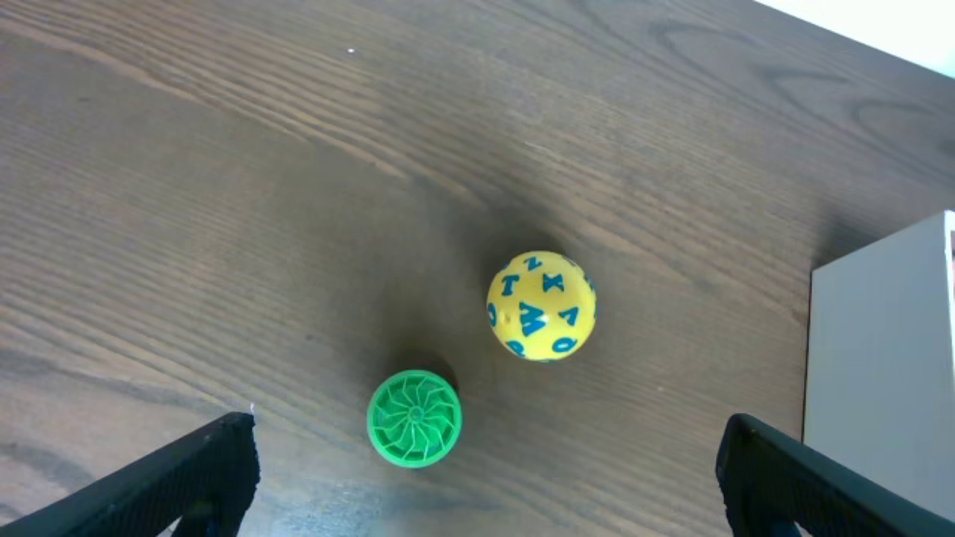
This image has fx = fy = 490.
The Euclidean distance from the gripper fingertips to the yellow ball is 17.0 centimetres.
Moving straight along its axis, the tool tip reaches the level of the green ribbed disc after 13.4 centimetres.
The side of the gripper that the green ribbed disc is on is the left.
